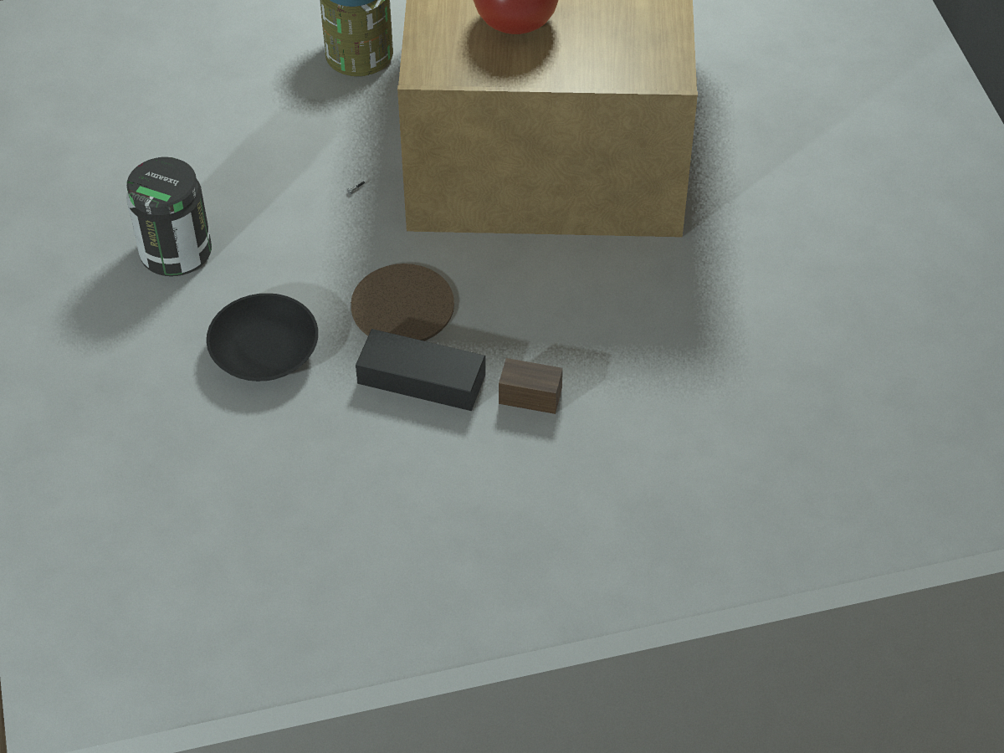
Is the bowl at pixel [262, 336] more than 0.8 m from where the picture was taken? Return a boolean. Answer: True
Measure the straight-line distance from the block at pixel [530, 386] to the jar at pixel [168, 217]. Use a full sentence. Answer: The vector from the block at pixel [530, 386] to the jar at pixel [168, 217] has a length of 0.39 m.
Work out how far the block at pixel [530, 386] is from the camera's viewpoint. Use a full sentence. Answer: The estimated depth of the block at pixel [530, 386] from the camera is 1.78 m.
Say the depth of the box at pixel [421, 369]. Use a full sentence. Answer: From where the picture was taken, the box at pixel [421, 369] is about 1.80 m away.
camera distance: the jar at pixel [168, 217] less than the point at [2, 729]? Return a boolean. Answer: True
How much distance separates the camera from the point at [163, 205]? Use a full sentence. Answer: The point at [163, 205] has a depth from the camera of 1.83 m.
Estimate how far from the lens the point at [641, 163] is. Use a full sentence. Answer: The distance from the camera to the point at [641, 163] comes out to 1.86 m.
